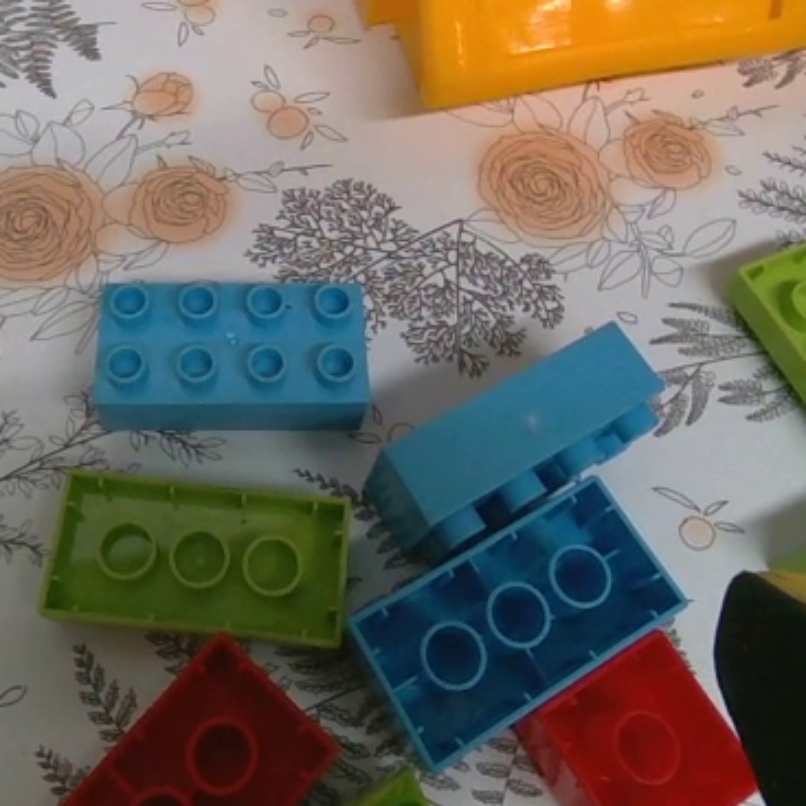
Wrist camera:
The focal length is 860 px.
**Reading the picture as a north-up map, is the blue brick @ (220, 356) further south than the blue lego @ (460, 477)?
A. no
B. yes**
A

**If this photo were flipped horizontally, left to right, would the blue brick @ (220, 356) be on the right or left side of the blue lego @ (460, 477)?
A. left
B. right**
B

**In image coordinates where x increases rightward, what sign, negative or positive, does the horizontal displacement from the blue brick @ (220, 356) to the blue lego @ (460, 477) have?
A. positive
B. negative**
A

